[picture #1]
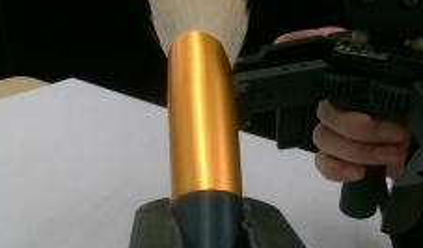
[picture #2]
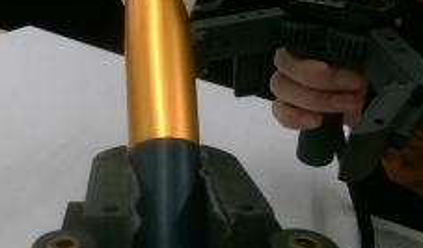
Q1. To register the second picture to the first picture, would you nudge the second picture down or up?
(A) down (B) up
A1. A

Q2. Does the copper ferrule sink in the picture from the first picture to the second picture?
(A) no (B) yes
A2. A

